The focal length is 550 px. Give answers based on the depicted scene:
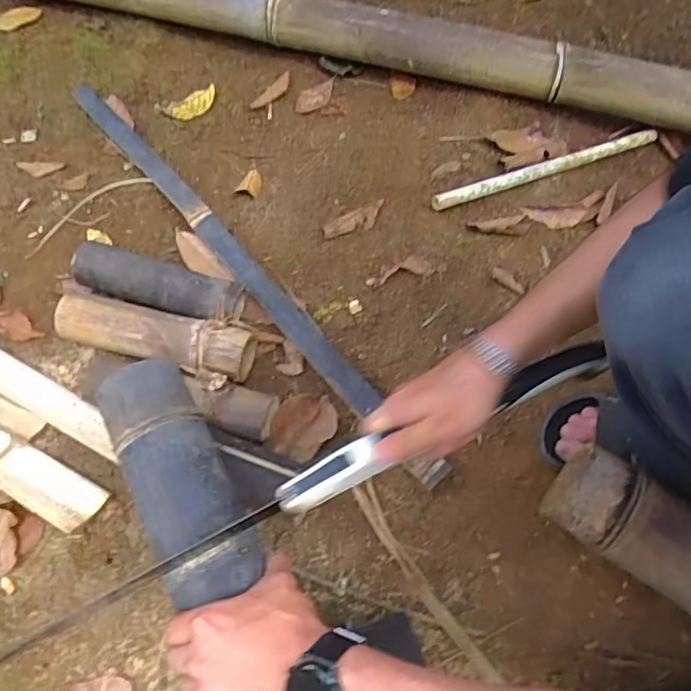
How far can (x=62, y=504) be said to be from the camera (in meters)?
0.601

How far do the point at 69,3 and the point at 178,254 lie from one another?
0.618 m

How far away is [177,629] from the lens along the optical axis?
39.8cm

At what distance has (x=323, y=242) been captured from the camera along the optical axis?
81.3 centimetres

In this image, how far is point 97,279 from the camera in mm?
730

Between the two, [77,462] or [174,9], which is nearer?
[77,462]

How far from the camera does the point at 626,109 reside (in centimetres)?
87.1

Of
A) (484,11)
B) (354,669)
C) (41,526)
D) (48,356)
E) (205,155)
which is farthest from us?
(484,11)

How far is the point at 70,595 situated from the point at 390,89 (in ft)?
2.908

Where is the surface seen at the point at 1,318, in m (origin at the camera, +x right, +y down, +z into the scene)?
(-0.471, -0.037, 0.745)

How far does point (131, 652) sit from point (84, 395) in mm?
291

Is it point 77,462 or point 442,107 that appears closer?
point 77,462

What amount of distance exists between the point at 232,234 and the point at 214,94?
27.7cm

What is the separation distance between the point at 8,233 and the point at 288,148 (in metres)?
0.452

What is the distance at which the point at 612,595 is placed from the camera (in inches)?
22.40

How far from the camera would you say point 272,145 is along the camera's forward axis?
0.905m

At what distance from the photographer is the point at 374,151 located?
884mm

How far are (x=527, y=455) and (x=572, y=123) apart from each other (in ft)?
1.948

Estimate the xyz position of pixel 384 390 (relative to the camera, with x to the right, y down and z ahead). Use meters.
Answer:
(0.050, 0.058, 0.701)

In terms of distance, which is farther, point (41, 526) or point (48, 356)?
point (48, 356)

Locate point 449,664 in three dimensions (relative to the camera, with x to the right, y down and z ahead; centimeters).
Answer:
(10.4, 31.9, 54.6)

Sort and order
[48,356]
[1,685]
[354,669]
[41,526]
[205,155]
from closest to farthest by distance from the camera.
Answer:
1. [354,669]
2. [1,685]
3. [41,526]
4. [48,356]
5. [205,155]

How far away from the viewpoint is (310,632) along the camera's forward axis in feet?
1.229
